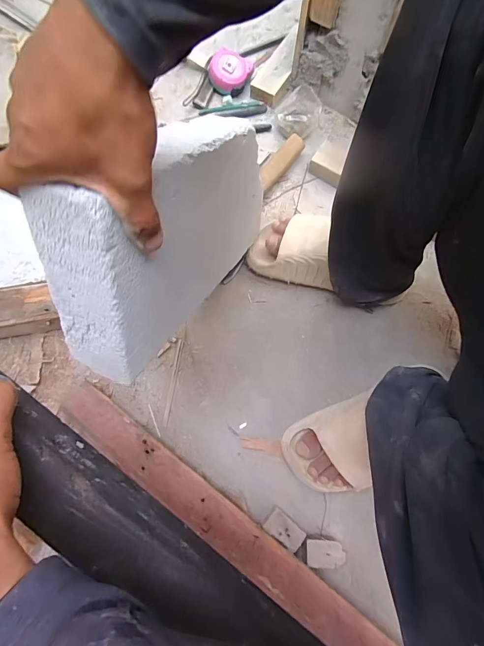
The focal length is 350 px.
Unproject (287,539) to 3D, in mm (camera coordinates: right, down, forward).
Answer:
(66, 313, 503)

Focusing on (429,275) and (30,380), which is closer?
(30,380)

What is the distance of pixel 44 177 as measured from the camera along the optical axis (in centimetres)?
22.8

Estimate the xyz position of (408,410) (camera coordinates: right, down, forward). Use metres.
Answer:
(0.197, 0.103, 0.412)

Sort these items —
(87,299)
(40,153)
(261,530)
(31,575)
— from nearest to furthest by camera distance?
(31,575), (40,153), (87,299), (261,530)

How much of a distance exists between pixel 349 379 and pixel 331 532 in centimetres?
23.7

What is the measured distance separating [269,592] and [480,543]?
0.35 meters

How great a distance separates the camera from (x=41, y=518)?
0.24 m

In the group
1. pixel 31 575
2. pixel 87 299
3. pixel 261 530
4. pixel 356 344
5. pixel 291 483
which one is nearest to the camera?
pixel 31 575

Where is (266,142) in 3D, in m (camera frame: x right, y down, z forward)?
(0.050, -0.372, 0.717)

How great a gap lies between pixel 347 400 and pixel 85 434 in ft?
1.33

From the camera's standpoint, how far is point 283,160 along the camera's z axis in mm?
668

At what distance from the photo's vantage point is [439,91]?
0.24 m

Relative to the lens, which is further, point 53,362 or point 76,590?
point 53,362

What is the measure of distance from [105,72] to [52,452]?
9.50 inches

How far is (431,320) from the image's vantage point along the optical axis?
0.63 meters

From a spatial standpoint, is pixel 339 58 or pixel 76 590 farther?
pixel 339 58

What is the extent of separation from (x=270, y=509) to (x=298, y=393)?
0.18 metres

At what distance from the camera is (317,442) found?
0.53 metres

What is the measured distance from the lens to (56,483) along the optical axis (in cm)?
24.1

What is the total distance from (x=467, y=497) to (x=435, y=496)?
24 mm

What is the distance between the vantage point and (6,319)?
539mm

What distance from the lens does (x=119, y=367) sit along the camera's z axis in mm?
339
